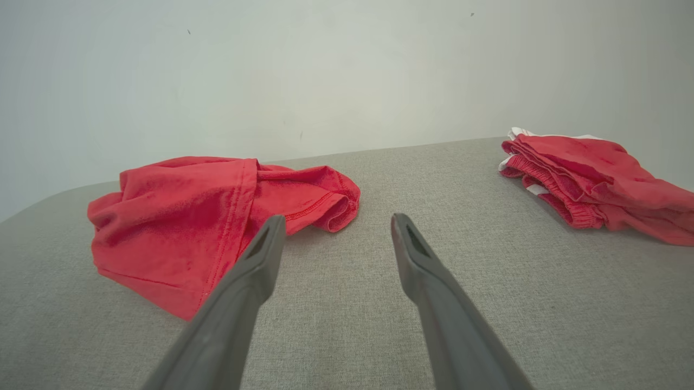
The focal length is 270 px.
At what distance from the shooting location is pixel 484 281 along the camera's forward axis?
0.685 feet

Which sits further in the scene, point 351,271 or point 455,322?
point 351,271

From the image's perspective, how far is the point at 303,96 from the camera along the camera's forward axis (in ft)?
1.95

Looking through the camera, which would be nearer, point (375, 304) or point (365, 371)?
point (365, 371)

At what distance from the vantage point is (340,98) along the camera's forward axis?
593mm

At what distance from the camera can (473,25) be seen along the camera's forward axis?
51.0 centimetres

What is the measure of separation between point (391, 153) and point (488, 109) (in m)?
0.31

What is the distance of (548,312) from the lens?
0.602 feet

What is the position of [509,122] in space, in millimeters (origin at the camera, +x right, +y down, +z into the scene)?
(375, -212, 601)

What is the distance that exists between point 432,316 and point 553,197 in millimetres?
283

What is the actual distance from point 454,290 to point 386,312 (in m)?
0.13

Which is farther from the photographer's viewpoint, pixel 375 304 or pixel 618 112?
pixel 618 112

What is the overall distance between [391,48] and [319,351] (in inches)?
22.61

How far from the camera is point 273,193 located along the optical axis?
0.25 meters

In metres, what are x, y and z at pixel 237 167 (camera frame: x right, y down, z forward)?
(-0.104, -0.046, 0.252)

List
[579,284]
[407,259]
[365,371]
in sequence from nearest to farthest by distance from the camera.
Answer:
[407,259], [365,371], [579,284]

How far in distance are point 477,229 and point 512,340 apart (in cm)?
10.8

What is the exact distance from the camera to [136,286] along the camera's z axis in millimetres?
200

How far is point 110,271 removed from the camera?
0.20m

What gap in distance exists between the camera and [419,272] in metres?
0.08

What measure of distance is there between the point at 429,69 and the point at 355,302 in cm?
53.9

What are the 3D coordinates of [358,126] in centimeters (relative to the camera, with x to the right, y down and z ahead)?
(2.8, -20.8, 62.3)

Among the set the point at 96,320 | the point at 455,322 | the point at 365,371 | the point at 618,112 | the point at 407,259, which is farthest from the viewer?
the point at 618,112
